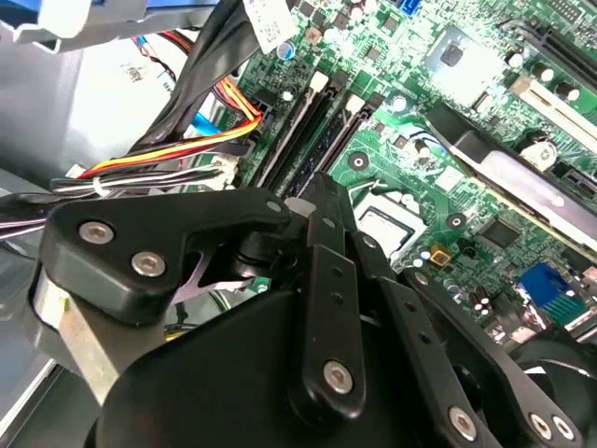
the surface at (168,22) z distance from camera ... 12.1 centimetres
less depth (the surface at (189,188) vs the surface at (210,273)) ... the surface at (210,273)
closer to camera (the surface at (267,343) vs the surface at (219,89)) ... the surface at (267,343)
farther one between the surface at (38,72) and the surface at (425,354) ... the surface at (38,72)
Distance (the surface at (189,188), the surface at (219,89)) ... 9.2 centimetres
